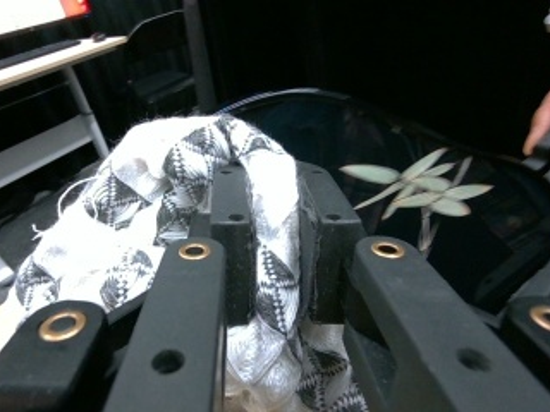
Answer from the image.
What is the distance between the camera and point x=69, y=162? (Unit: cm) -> Depth: 207.3 centimetres.
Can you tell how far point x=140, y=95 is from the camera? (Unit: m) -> 1.806 metres, roughly.
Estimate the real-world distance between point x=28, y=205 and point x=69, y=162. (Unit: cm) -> Just about 32.8 centimetres.
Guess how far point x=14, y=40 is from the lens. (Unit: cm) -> Estimated at 159.2 centimetres.
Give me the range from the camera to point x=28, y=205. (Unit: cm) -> 193.7 centimetres or so.
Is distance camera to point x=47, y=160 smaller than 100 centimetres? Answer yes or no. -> No
